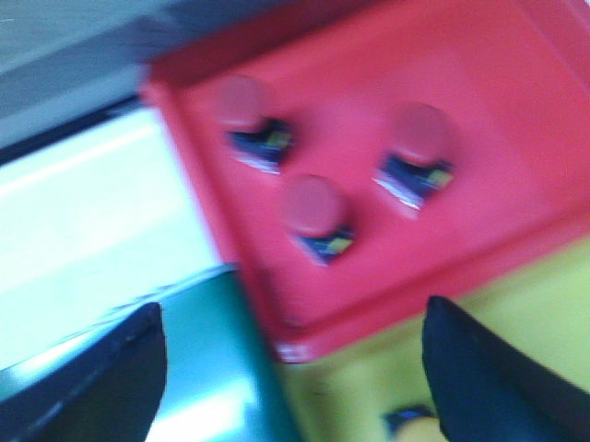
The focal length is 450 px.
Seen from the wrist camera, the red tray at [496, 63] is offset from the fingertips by 0.16 m right.
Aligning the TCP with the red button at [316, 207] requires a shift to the right.
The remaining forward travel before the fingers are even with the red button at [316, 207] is 0.15 m.
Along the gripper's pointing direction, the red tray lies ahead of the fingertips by 0.29 m.
